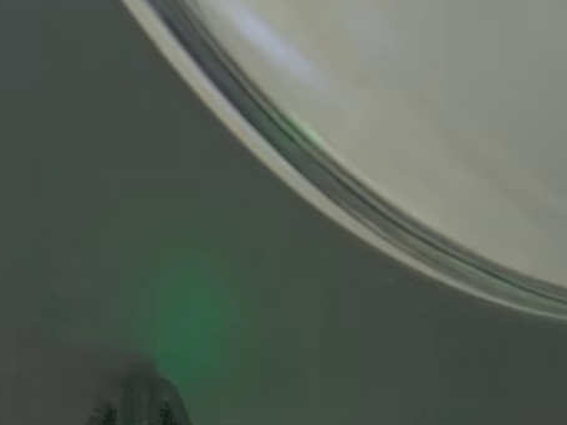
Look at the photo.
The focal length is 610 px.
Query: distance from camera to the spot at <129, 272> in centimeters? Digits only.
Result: 9.4
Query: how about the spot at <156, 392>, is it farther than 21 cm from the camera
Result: nope
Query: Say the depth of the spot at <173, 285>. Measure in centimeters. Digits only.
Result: 9.7
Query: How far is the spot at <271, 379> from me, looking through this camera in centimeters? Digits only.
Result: 10.7
